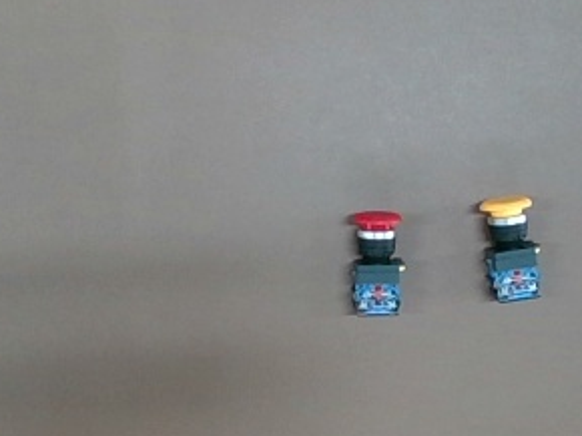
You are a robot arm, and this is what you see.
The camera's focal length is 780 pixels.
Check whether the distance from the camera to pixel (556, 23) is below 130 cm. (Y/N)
Y
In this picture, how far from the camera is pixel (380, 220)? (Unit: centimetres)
58.4
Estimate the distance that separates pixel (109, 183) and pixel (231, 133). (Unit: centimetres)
10.4
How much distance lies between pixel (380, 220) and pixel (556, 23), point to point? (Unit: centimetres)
20.6
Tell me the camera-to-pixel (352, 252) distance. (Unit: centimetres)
61.5
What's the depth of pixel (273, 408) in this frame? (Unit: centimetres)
62.5
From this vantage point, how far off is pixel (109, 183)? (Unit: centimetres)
61.1
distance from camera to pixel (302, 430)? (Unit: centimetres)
62.7
